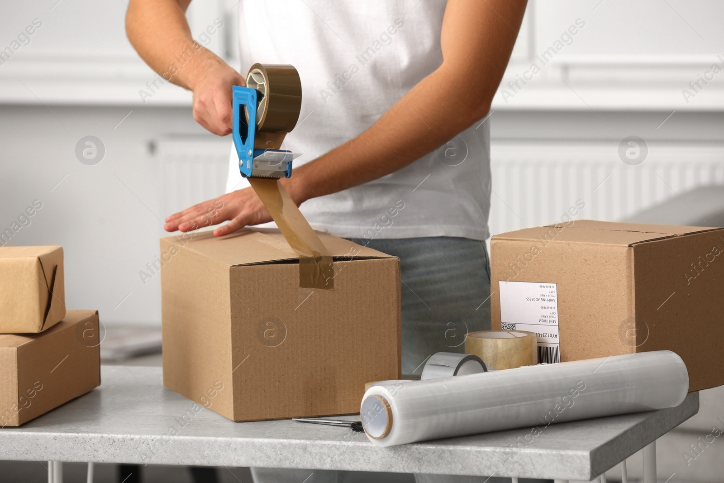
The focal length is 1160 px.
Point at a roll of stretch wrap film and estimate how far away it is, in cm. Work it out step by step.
Pixel: (523, 397)
Opposite edges: (364, 417), (688, 376)
Size in the image = √((688 - 364)² + (417 - 376)²) = 327 px
True size ≈ 44.3 cm
Depth = focal length × true size / size in the image = 1160 × 44.3 / 327 = 157.1 cm
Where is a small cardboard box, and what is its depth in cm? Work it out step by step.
Pixel: (275, 325)
Opposite edges: (162, 312), (399, 338)
Size in the image = √((399 - 162)² + (338 - 312)²) = 238 px
True size ≈ 34.5 cm
Depth = focal length × true size / size in the image = 1160 × 34.5 / 238 = 168.2 cm
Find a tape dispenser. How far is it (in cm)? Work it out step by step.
Pixel: (266, 120)
Opposite edges: (259, 177), (272, 65)
Size in the image = √((272 - 259)² + (177 - 65)²) = 113 px
True size ≈ 16.4 cm
Depth = focal length × true size / size in the image = 1160 × 16.4 / 113 = 168.4 cm
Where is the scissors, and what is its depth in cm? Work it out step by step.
Pixel: (333, 423)
Opposite edges: (292, 418), (364, 428)
Size in the image = √((364 - 292)² + (428 - 418)²) = 73 px
True size ≈ 10.1 cm
Depth = focal length × true size / size in the image = 1160 × 10.1 / 73 = 160.5 cm
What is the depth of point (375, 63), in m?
2.033
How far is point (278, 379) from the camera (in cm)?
166.2
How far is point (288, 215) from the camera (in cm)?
172.6
